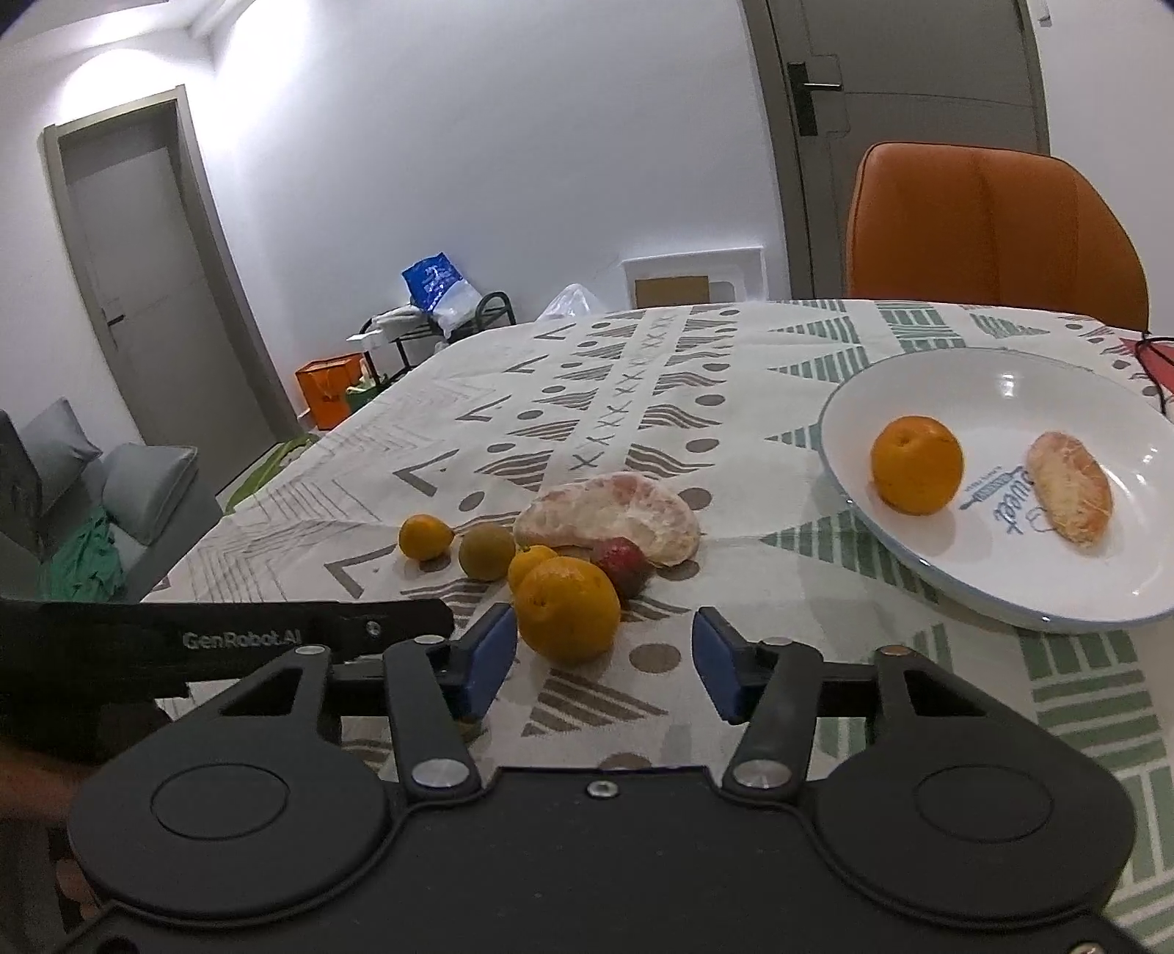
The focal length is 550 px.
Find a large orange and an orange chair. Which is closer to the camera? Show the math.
Large orange: pixel (567, 610), depth: about 18.8 cm
Orange chair: pixel (991, 228), depth: about 54.5 cm
Depths: 18.8 < 54.5
Closer: large orange
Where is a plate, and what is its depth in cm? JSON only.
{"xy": [979, 557], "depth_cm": 18.4}
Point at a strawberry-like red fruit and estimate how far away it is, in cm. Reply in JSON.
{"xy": [622, 562], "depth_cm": 21.3}
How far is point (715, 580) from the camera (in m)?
0.217
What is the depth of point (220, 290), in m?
2.060
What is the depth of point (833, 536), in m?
0.218
